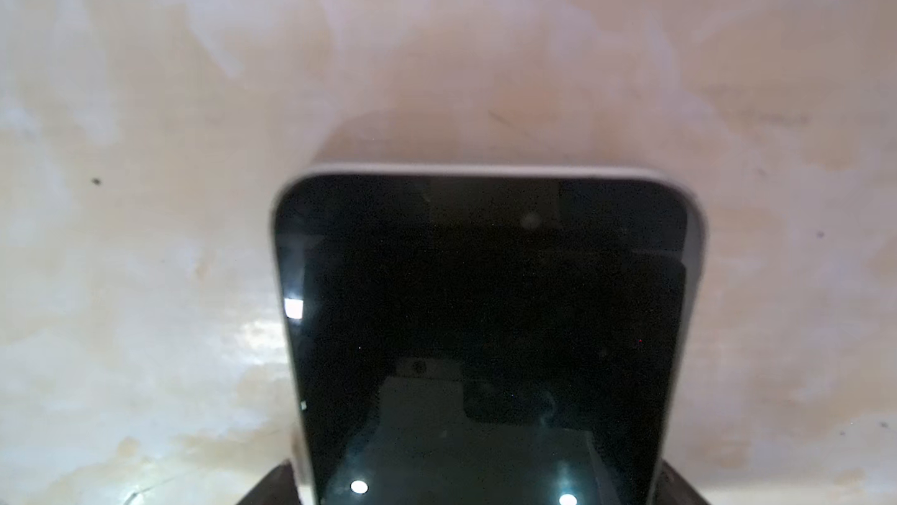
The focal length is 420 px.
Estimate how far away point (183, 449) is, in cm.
9.8
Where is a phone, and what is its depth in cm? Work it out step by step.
Position in the image: (480, 309)
Endpoints: (297, 401), (669, 401)
Span in pixels = 669 - 297 = 372 px
Physical span ~ 7.2 cm
Distance = focal length * physical span / span in pixels = 420 * 7.2 / 372 = 8.1 cm
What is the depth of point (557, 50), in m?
0.067
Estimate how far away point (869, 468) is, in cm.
9.3
